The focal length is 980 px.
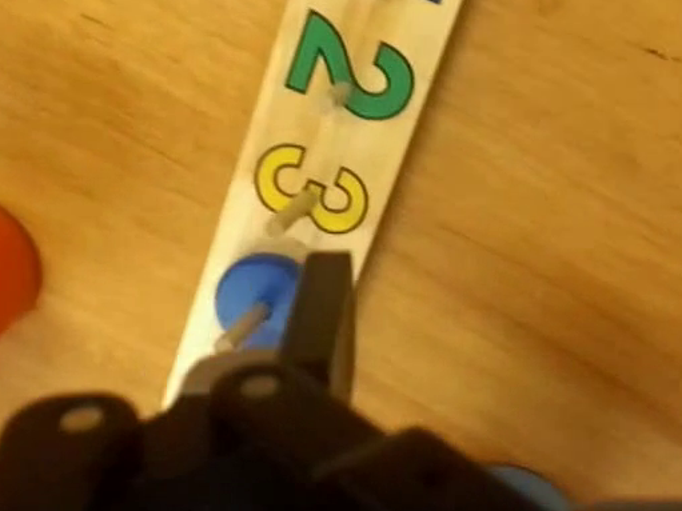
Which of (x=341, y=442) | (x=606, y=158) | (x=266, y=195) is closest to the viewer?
(x=341, y=442)

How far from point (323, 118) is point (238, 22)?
1.81 inches

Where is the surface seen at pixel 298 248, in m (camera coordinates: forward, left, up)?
(0.354, 0.015, 0.003)

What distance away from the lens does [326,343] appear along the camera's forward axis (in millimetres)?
126

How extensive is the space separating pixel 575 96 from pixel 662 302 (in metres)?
0.078

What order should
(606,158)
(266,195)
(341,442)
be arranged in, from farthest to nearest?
(266,195) > (606,158) > (341,442)

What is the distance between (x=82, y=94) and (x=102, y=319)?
0.090 meters

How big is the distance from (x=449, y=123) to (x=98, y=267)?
0.501 feet

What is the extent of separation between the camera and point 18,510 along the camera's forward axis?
0.097 m

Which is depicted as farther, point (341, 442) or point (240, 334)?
point (240, 334)

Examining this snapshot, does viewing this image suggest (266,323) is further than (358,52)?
Yes

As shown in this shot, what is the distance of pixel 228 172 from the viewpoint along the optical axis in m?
0.363

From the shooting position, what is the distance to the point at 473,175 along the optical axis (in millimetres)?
334

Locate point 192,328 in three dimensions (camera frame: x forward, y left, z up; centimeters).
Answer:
(37.9, 5.5, -2.7)

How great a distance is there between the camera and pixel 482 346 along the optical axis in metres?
0.356

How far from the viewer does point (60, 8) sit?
1.181ft

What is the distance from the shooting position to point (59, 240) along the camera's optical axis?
1.295ft

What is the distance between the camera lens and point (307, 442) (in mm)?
105

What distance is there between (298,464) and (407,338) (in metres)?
0.264

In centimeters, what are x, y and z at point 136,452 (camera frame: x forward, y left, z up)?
(11.0, 2.1, -2.1)

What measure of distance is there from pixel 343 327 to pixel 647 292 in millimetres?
220

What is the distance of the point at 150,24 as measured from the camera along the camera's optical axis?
0.352 m

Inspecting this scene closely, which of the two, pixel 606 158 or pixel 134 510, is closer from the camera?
pixel 134 510
